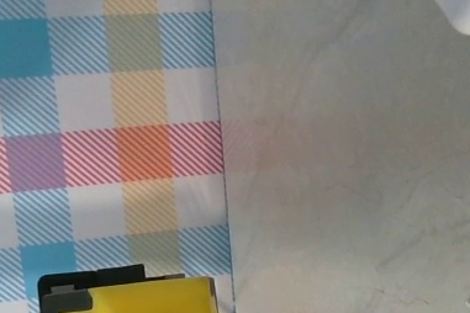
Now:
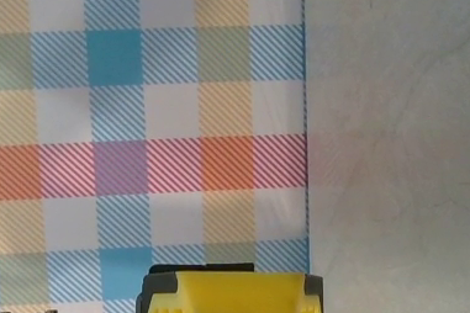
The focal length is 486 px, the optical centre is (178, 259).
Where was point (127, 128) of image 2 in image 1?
[40, 121]
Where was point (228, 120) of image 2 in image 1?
[143, 109]
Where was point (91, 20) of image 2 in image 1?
out of view
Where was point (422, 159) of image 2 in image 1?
[315, 144]
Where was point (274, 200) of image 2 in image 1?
[194, 187]
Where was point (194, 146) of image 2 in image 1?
[110, 137]
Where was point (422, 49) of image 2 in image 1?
[309, 37]
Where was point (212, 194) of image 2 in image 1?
[132, 184]
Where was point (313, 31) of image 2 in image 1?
[219, 18]
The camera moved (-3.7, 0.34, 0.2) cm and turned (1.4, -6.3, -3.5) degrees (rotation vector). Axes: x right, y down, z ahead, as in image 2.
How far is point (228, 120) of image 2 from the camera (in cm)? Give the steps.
Same point in image 1: (143, 109)
Lens distortion: small
With the camera's turn undone = (143, 109) rotated by (-1.4, 6.3, 3.5) degrees = (205, 122)
Shift in x = 205 - 228 = -23 px
Pixels from centre = 205 - 178 = 27 px
Depth = (focal length * move right - pixels from centre * move ahead) / shift = (486 * (-3.7) - 27 * 0.2) / (-23) = (-1798.2 - 5.4) / (-23) = -1803.6 / (-23) = 78.4 cm
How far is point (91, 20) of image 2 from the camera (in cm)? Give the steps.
Same point in image 1: out of view, so can't triangulate
Estimated depth ~ 76.7 cm
